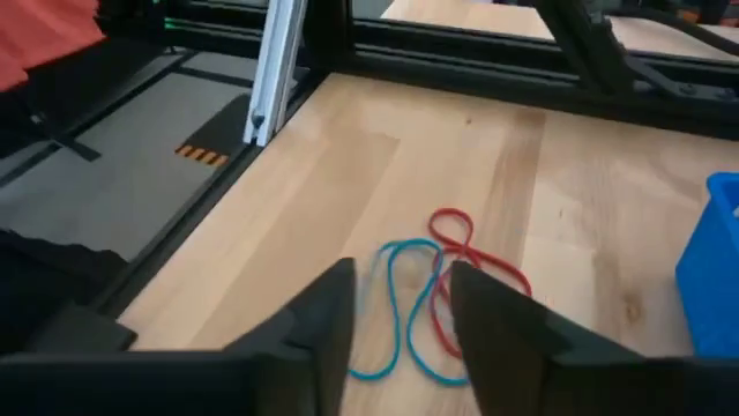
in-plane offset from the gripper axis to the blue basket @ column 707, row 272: right: 13 centimetres, down: 2 centimetres
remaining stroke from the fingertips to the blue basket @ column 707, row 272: 4 centimetres
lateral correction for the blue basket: right
